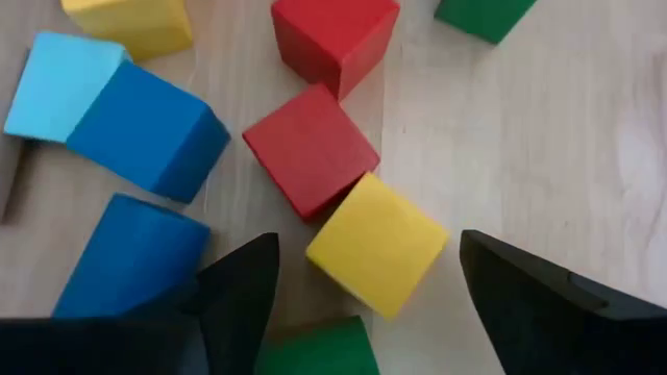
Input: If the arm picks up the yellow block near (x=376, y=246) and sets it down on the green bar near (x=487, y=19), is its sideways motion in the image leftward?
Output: no
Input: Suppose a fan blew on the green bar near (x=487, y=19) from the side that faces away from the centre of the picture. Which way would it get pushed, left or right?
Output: left
